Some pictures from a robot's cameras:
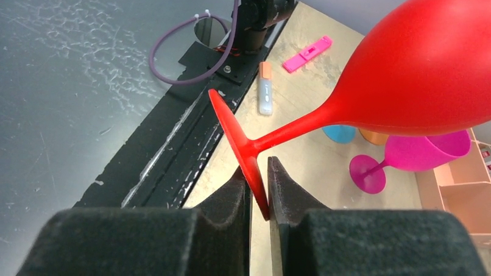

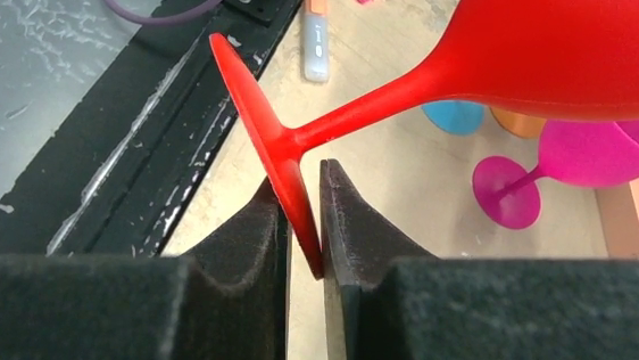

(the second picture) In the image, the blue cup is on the right.
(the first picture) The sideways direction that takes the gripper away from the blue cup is left.
